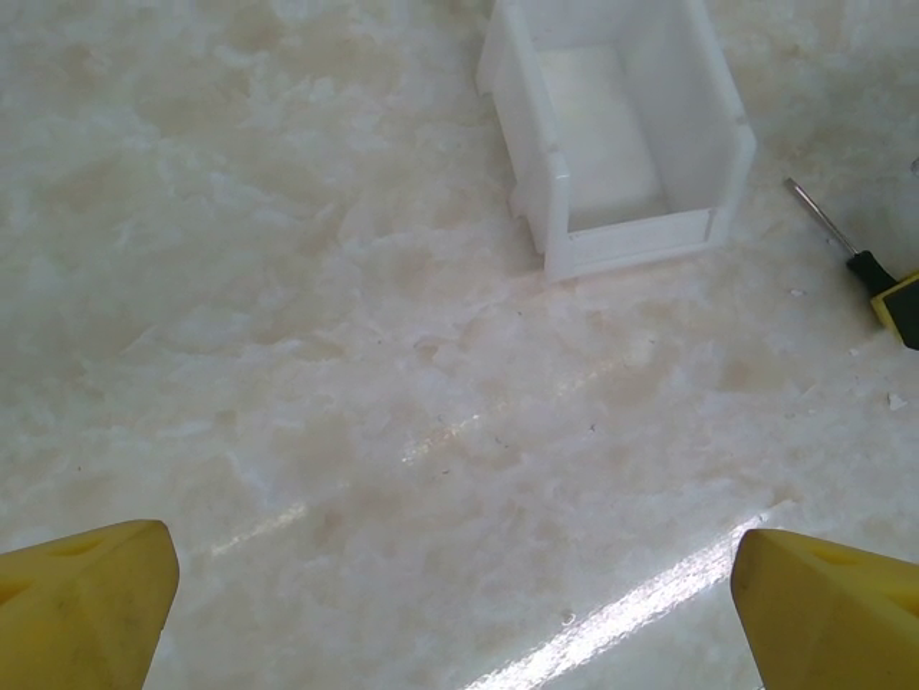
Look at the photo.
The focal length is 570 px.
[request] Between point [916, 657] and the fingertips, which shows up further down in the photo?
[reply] Point [916, 657].
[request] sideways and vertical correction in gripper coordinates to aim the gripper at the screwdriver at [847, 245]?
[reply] Right: 27.8 cm, down: 3.5 cm.
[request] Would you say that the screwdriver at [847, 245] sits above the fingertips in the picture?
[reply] Yes.
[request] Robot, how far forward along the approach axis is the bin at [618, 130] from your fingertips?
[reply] 34.8 cm.
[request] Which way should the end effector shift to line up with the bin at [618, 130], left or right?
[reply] Right.
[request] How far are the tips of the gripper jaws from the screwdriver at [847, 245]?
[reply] 42.6 cm.
